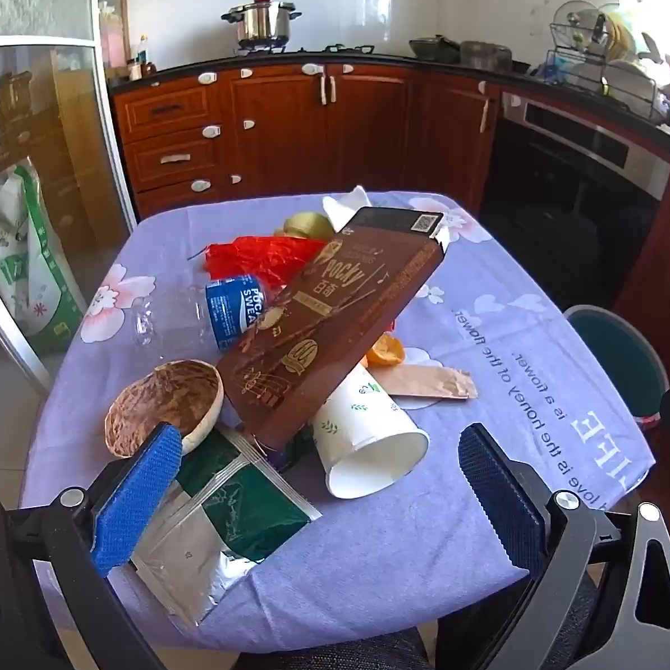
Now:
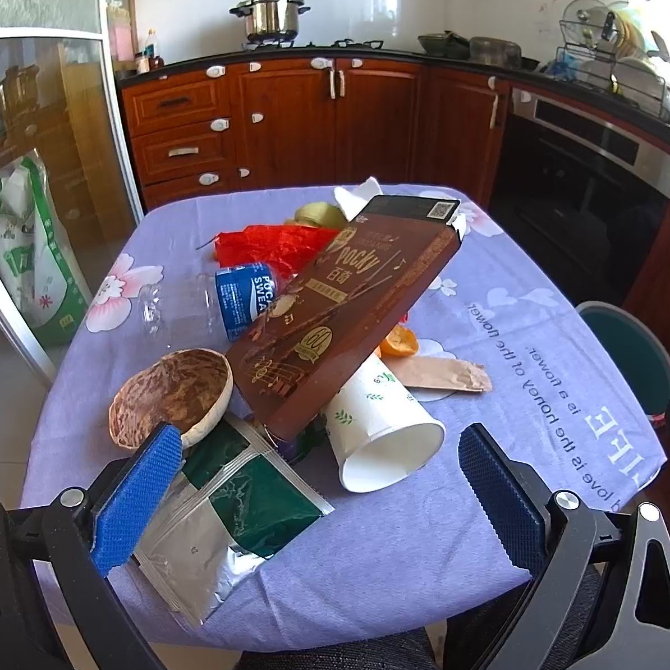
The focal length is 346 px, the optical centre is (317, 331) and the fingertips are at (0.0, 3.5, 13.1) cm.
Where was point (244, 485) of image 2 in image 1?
[236, 492]
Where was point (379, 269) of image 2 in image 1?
[364, 282]
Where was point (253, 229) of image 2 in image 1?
[243, 240]
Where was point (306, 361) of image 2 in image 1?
[292, 373]
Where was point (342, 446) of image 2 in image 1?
[329, 455]
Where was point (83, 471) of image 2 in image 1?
[80, 477]
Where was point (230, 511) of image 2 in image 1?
[222, 517]
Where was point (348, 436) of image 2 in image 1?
[334, 446]
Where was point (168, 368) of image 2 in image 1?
[160, 379]
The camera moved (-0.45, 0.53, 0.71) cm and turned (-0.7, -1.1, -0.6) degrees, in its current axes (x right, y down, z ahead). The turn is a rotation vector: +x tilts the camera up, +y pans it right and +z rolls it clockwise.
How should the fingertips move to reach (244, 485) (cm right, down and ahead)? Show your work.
In image 1: (236, 492)
Lens distortion: too large to triangulate
Depth ≈ 18.5 cm
Right of the camera ≈ -4.2 cm
Down from the camera ≈ 9.0 cm
From the fingertips = (right, down, depth) - fingertips = (-4.2, 9.0, 18.5) - (0.0, 3.5, 13.1) = (-4.2, 5.5, 5.4) cm
If I closed now, would that point be between the fingertips? no
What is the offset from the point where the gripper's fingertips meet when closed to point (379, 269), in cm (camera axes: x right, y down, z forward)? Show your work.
In image 1: (364, 282)
Lens distortion: small
Corrected for the turn = (364, 282) rotated by (0.7, 1.1, 0.6) degrees = (371, 278)
Shift in y = 278 - 269 = 9 px, too small to triangulate
Depth ≈ 21.5 cm
Right of the camera ≈ 4.0 cm
Down from the camera ≈ -4.0 cm
From the fingertips = (right, down, depth) - fingertips = (4.0, -4.0, 21.5) - (0.0, 3.5, 13.1) = (4.0, -7.5, 8.4) cm
If I closed now, would that point be between the fingertips? no
